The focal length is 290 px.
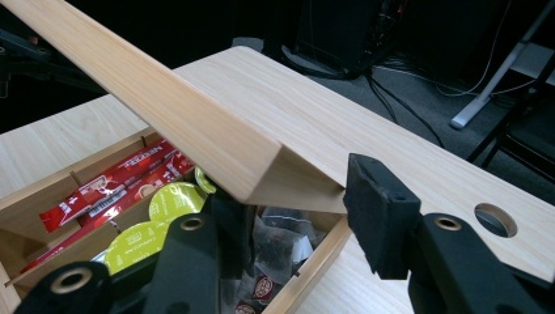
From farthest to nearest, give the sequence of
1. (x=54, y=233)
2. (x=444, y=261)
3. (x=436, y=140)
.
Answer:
(x=436, y=140) → (x=54, y=233) → (x=444, y=261)

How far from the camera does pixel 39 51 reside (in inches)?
7.39

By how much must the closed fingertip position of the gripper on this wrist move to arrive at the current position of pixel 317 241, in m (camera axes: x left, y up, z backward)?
(-0.027, -0.068, -0.137)

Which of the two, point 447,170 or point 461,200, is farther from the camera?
point 447,170

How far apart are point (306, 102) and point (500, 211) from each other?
320 millimetres

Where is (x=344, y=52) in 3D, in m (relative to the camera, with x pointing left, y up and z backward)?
(-0.405, 0.618, -1.692)

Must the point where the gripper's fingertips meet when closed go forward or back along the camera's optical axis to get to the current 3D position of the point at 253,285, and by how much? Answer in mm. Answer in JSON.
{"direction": "forward", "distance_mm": 114}

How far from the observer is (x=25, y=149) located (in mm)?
363

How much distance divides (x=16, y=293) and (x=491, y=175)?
542mm

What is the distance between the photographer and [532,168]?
0.861m

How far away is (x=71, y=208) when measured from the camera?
22.9 cm

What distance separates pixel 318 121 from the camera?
0.464 m

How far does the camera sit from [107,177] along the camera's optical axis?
25.1 centimetres

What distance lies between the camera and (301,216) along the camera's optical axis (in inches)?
10.05

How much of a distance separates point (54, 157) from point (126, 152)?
0.150 m

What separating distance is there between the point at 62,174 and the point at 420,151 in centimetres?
45.5

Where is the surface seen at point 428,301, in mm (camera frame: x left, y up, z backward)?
(-35, -33, -64)

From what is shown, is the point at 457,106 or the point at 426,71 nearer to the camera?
the point at 457,106

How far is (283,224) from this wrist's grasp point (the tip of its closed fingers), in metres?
0.148

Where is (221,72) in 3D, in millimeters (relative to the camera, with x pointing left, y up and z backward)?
(104, 159, -537)

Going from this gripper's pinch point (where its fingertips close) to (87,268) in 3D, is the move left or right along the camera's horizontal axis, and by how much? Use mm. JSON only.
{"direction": "left", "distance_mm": 47}

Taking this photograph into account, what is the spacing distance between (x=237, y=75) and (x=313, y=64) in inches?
56.32

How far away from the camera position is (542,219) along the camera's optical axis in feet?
1.208

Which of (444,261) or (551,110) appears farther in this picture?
(551,110)

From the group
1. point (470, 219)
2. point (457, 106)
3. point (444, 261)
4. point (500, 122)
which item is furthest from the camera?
point (457, 106)

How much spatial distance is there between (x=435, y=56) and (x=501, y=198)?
5.219 feet

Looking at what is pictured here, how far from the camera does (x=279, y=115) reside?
46.3cm
